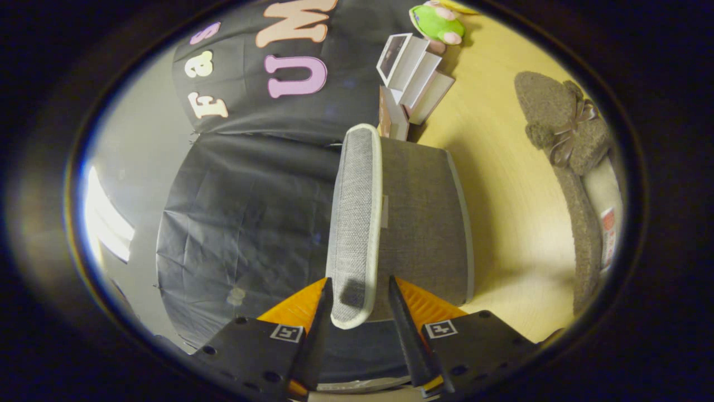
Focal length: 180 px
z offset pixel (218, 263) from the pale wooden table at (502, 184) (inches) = 19.6
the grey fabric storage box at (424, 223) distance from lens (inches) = 7.9
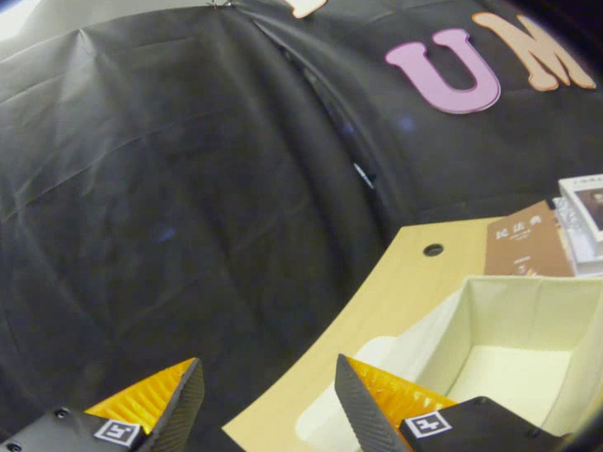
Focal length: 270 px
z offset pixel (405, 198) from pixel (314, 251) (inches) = 5.8
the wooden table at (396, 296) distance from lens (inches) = 21.9
